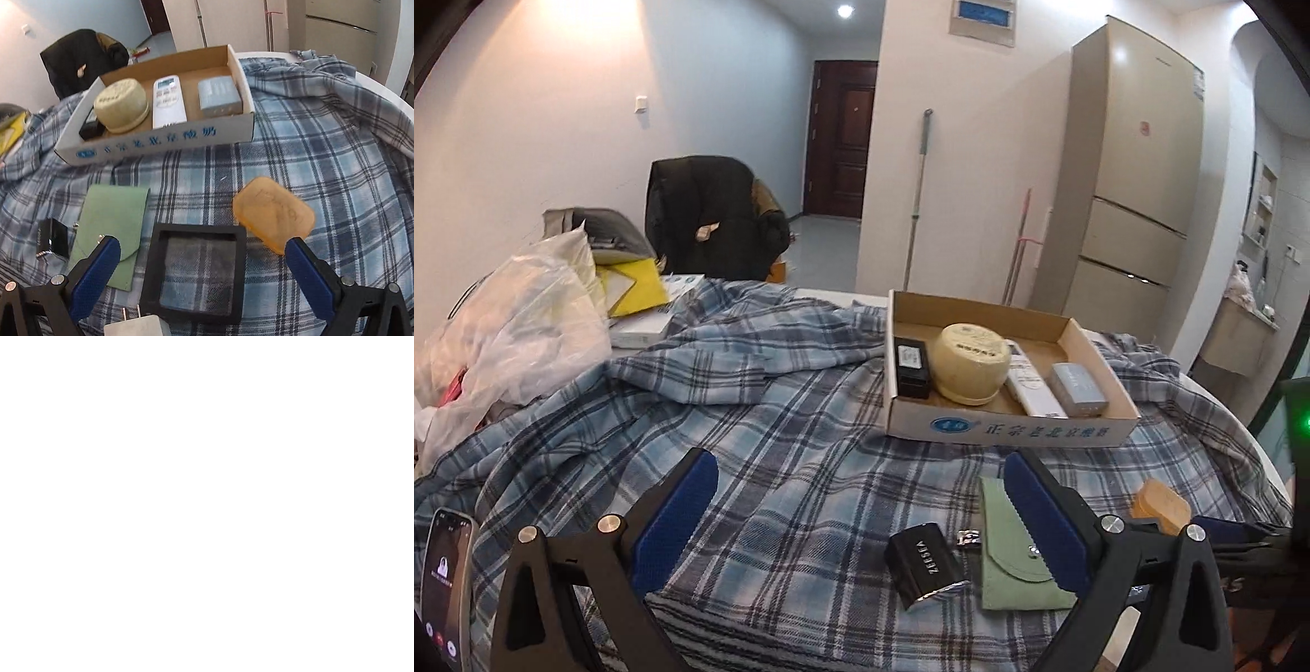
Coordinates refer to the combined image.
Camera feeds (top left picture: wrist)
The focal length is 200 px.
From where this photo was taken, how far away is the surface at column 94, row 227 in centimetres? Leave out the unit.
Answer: 15.2
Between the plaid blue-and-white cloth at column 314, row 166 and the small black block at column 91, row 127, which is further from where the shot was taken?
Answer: small black block
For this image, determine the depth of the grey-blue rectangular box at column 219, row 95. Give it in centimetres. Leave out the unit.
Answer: 22.0
